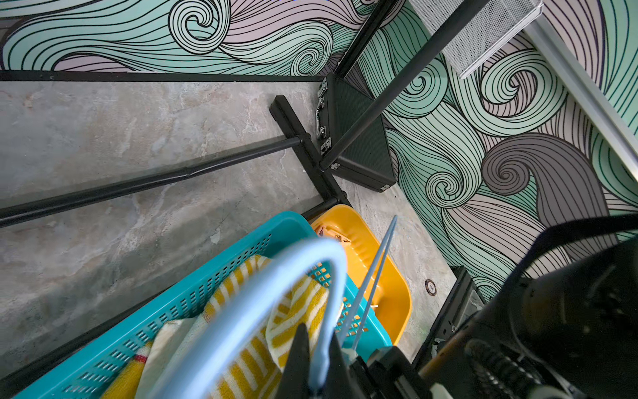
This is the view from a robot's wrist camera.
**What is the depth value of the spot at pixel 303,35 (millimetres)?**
Around 589 mm

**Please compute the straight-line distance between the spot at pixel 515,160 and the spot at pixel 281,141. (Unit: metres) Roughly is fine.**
Around 0.58 m

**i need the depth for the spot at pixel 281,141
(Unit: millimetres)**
Around 491 mm

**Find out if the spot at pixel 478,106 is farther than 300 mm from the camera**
Yes

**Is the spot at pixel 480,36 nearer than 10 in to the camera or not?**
No

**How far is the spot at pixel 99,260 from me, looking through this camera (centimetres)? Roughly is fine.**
Around 29 cm

